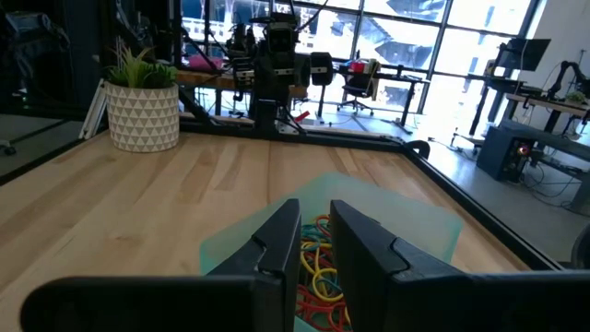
Quick sanity check: the spot at pixel [38, 279] more than 14cm out from the camera?
Yes
Need to know if the spot at pixel [552, 231] is further from the camera than the spot at pixel [286, 267].
Yes
The spot at pixel [552, 231] and the spot at pixel [286, 267]: distance (centimetres)?
Approximately 289.4cm
Where along the depth axis is the spot at pixel [306, 147], counting from the camera (centimetres)?
Approximately 73.8cm
Pick the nearer of the spot at pixel [472, 151] and the spot at pixel [561, 208].
The spot at pixel [561, 208]
